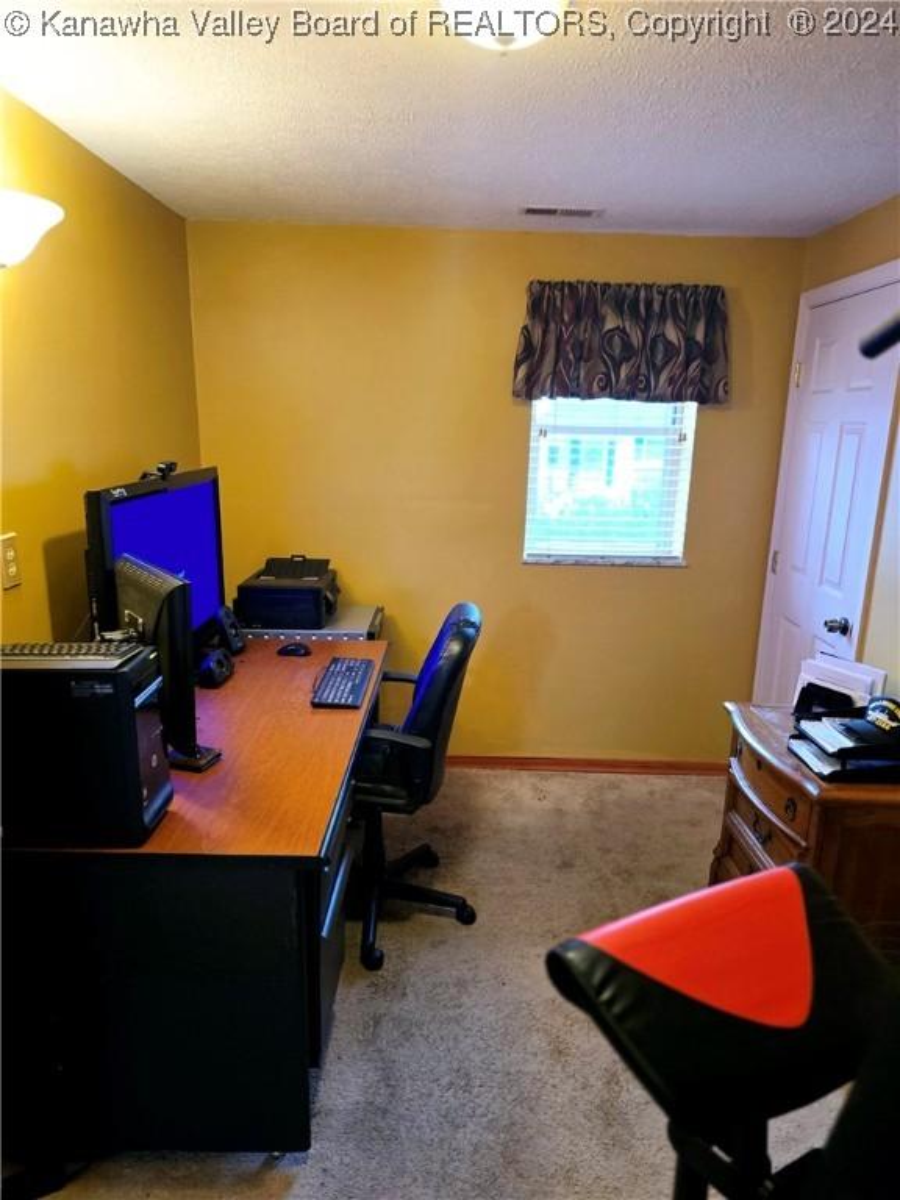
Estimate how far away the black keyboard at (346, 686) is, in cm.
213.3
